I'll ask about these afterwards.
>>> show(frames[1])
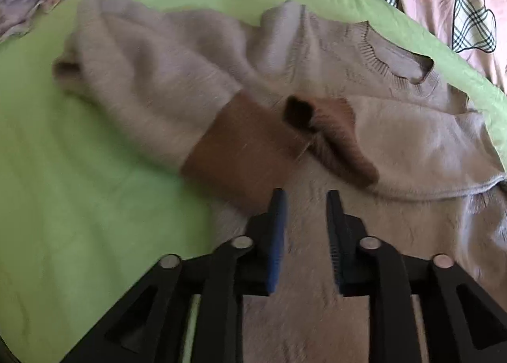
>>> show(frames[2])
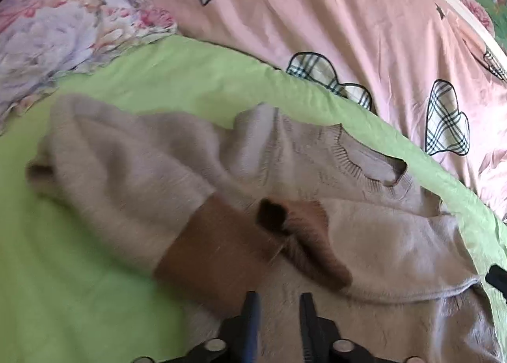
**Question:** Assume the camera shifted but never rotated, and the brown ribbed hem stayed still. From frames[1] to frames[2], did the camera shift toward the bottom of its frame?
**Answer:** No

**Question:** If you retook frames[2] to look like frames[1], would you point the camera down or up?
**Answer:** Down

